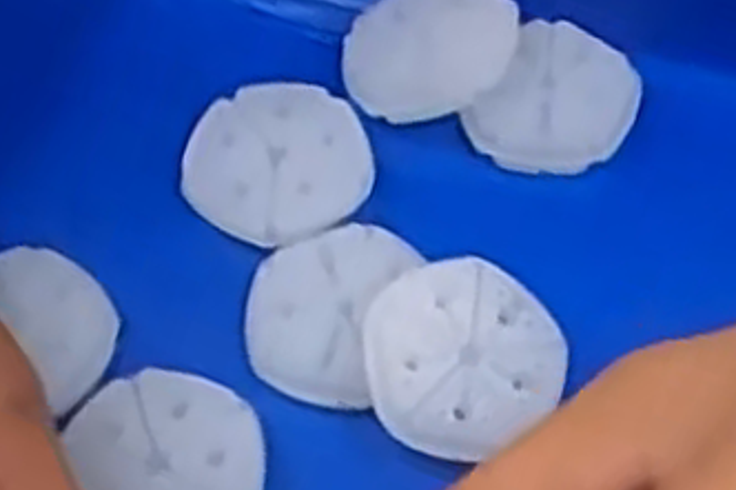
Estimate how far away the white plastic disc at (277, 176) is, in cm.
29.9
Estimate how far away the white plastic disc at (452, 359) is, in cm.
27.2
